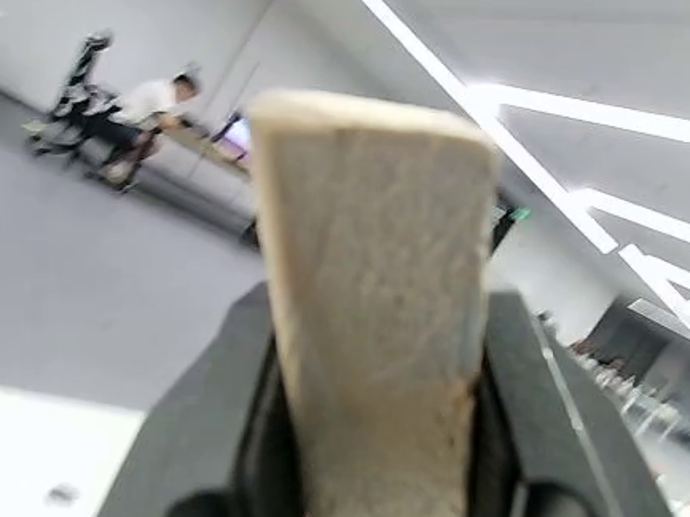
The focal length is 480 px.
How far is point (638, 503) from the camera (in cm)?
5.0
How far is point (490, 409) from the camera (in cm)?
6.0
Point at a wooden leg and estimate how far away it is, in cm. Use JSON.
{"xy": [375, 192], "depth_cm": 5.5}
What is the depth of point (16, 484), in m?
0.432
